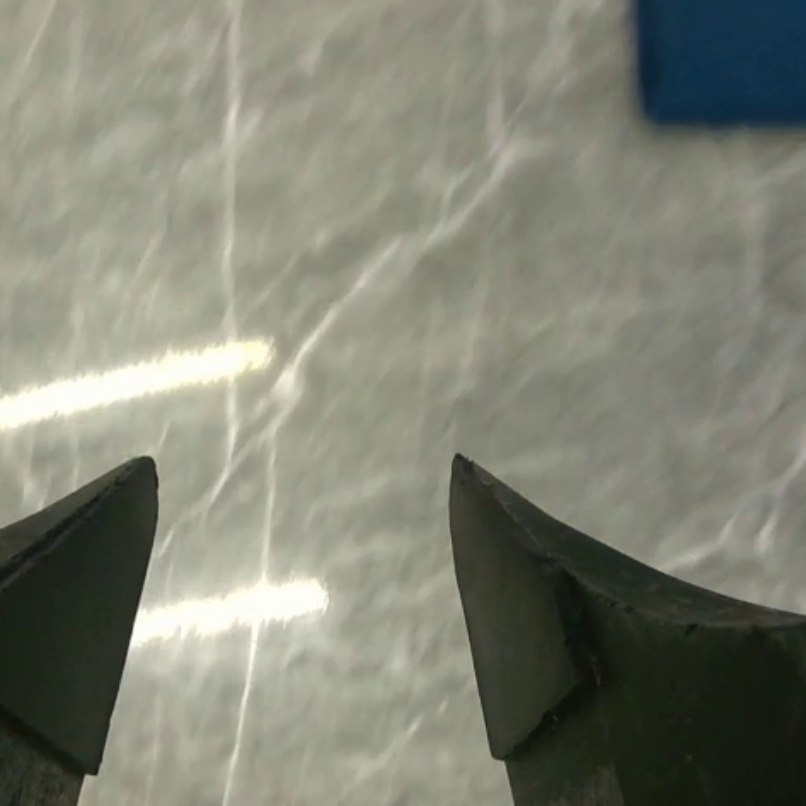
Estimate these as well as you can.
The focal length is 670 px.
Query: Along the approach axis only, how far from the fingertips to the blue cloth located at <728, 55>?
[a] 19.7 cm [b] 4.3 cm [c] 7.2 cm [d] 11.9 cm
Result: [a]
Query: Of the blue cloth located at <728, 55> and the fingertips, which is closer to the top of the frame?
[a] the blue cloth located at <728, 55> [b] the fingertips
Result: [a]
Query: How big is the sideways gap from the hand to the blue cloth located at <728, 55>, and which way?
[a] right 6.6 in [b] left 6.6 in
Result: [a]
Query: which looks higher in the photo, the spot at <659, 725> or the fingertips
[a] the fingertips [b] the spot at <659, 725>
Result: [a]
